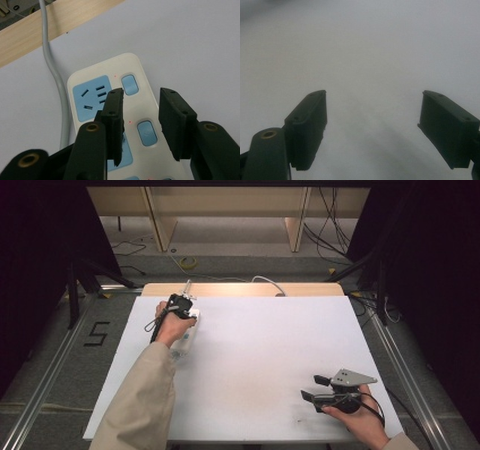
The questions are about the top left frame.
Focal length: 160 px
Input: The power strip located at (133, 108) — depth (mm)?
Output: 131 mm
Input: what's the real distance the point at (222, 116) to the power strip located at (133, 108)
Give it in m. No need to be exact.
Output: 0.08 m
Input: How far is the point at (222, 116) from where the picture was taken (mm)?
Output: 140 mm
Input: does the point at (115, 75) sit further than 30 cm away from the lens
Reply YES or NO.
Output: NO
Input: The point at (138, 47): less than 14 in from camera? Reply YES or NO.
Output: YES
